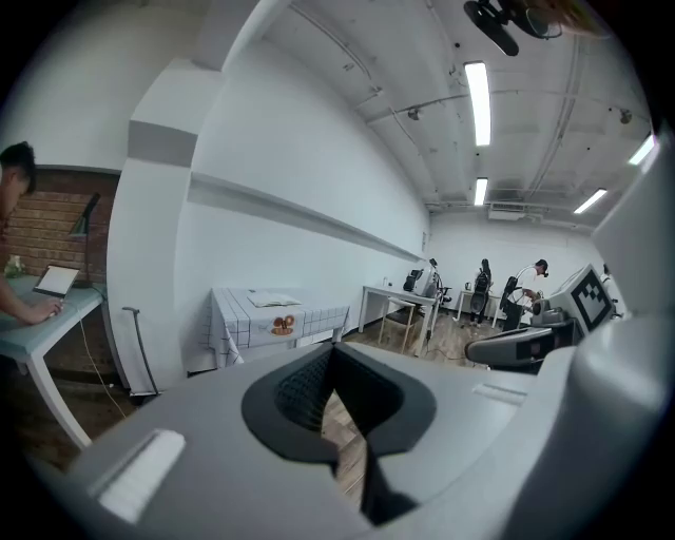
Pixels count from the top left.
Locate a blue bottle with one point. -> I don't see a blue bottle.
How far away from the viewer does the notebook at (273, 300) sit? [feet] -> Approximately 3.1 feet
